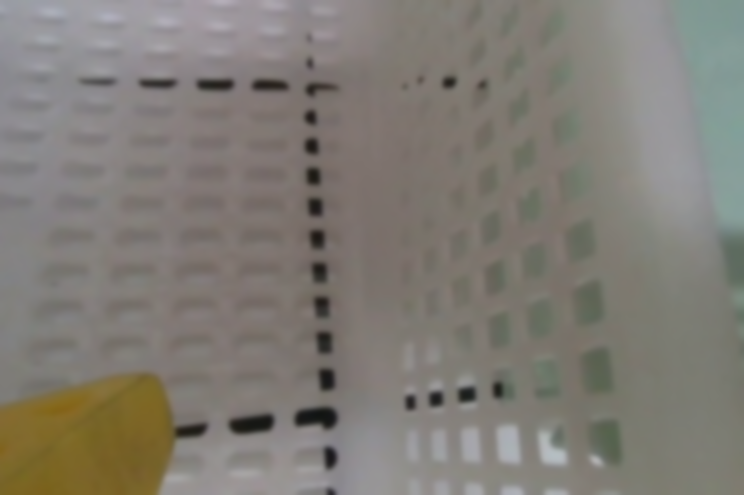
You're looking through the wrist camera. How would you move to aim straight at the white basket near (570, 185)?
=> 1.6cm right and 2.0cm up.
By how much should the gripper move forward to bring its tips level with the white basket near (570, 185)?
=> Roughly 3.0cm.
